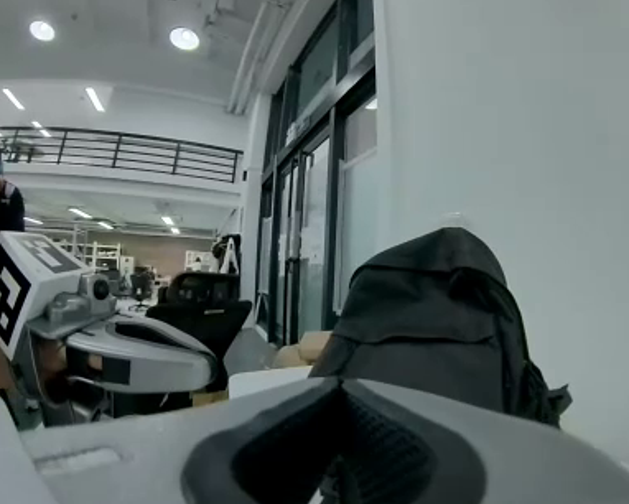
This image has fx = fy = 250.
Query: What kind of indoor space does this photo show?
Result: An open office or workshop
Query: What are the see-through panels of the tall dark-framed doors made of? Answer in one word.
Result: Glass
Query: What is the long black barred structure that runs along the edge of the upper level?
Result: It is a railing.
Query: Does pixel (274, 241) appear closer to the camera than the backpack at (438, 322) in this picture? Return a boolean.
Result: False
